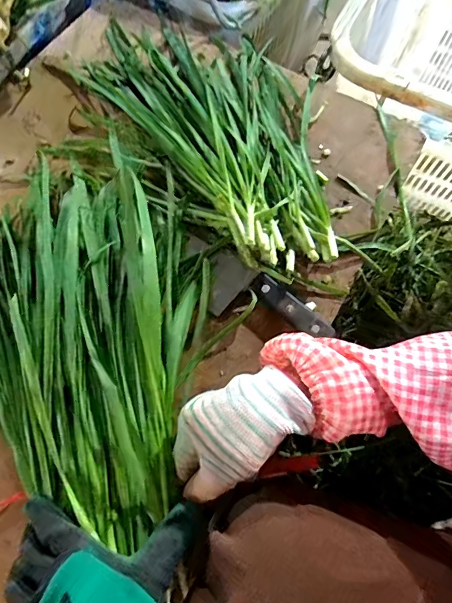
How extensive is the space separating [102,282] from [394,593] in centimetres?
33.5

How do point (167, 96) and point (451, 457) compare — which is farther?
point (167, 96)

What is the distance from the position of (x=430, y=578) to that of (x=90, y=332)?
0.32 metres

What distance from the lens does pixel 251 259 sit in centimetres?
41.2

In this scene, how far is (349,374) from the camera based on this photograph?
0.29 metres

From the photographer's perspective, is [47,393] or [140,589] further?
[47,393]

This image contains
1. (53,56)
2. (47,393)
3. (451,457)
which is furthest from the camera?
(53,56)

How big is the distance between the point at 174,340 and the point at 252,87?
0.34 metres

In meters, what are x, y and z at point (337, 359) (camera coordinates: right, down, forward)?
(0.083, 0.043, 0.299)

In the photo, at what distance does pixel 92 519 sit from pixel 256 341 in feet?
0.68

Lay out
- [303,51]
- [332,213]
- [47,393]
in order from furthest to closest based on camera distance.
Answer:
1. [303,51]
2. [332,213]
3. [47,393]

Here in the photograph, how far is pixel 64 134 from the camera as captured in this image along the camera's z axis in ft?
1.64

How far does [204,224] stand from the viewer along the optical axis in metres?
0.43

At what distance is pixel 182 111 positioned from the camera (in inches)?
18.44

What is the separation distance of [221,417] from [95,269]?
19.0 cm

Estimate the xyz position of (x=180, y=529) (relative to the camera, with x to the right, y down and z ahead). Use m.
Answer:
(-0.035, 0.175, 0.308)

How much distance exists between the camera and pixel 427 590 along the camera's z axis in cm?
27.7

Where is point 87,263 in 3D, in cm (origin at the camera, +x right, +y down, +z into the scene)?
(-13.5, -3.7, 39.0)

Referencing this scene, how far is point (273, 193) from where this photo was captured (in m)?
0.43

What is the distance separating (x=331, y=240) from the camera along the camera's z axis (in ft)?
1.37

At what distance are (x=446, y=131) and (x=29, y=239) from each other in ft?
1.83

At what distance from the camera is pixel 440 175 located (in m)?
0.64

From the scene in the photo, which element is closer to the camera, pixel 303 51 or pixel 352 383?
pixel 352 383
